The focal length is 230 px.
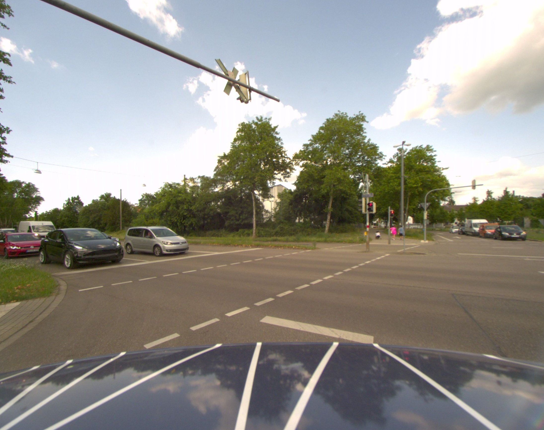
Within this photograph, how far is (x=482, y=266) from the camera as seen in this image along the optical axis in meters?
8.91

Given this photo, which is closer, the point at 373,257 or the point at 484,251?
the point at 373,257

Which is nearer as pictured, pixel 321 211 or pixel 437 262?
pixel 437 262

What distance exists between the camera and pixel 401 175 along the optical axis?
111 ft

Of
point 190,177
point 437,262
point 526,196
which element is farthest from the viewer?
point 526,196

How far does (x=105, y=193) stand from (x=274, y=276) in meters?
71.4

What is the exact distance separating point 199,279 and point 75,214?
295 feet

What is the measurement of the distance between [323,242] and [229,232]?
15805mm

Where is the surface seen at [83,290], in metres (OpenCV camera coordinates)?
(-5.16, 2.06, 5.78)

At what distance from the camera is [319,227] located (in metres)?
34.1

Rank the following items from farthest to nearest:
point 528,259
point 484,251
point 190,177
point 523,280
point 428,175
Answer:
point 190,177
point 428,175
point 484,251
point 528,259
point 523,280

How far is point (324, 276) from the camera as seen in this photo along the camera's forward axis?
289 inches

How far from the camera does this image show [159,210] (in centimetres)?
3335

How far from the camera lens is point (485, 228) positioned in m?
30.5

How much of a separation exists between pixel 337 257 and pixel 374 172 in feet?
61.0

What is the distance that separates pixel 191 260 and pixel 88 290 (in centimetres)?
525

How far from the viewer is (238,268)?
28.8 feet

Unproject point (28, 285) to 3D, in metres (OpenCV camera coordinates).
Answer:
(-6.78, 1.94, 5.79)

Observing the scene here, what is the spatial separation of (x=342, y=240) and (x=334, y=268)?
45.2 feet

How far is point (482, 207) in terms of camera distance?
41450 millimetres

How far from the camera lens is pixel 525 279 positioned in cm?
686

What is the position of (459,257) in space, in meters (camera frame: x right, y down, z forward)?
(9.16, 2.09, 11.56)
